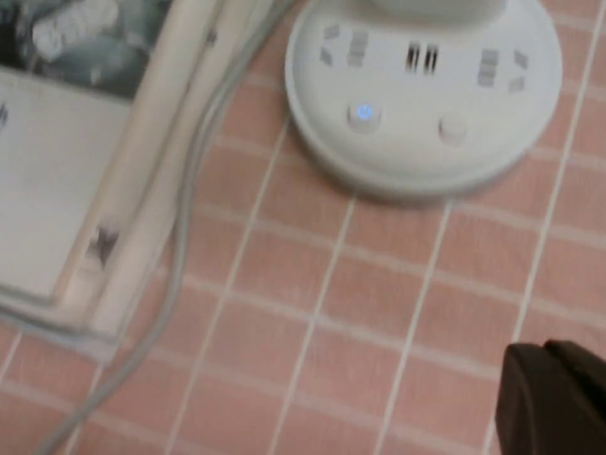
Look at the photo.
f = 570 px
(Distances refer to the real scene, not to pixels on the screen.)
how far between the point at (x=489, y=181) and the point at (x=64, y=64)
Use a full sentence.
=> Going straight from the point at (x=489, y=181) to the point at (x=64, y=64) covers 21.6 cm.
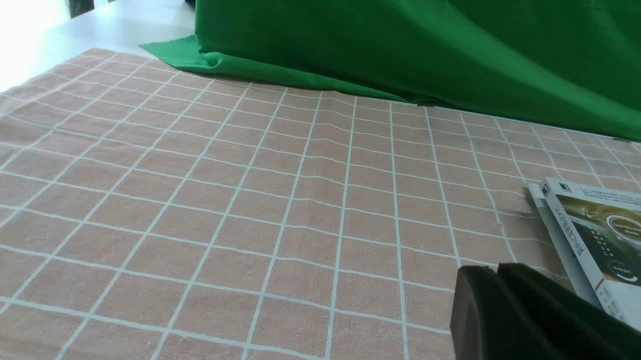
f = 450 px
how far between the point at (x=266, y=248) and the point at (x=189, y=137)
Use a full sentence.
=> Going straight from the point at (x=266, y=248) to the point at (x=189, y=137) covers 19.4 cm.
